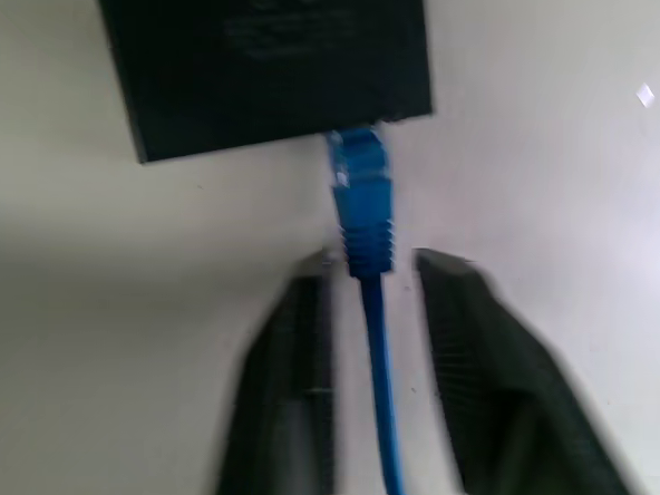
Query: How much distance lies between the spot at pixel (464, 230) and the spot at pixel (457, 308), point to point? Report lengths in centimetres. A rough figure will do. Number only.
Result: 3
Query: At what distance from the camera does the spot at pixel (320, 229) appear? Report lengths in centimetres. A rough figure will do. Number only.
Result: 10
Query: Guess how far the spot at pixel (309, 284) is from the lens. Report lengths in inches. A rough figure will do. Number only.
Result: 3
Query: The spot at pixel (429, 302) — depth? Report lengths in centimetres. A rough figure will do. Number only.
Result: 9
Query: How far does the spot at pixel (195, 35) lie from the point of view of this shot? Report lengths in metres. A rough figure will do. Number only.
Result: 0.06
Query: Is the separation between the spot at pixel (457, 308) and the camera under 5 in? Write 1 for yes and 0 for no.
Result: 1
